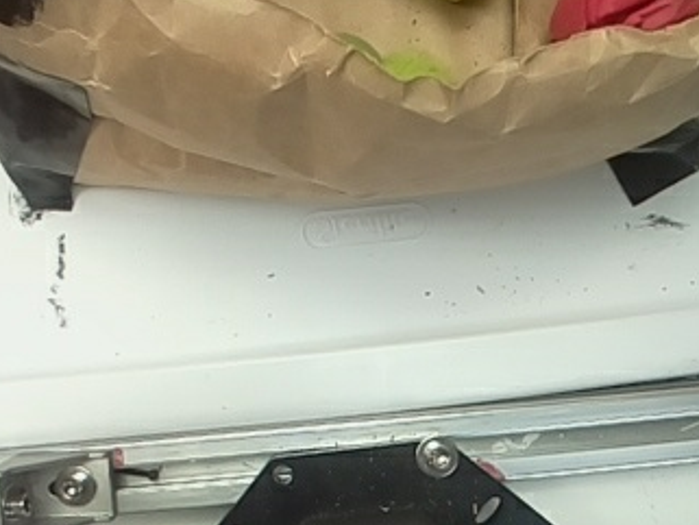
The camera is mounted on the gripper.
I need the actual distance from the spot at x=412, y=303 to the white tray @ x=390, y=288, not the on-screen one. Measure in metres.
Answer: 0.010 m
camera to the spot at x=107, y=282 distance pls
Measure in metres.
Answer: 0.266 m
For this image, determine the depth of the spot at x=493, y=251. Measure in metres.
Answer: 0.275 m
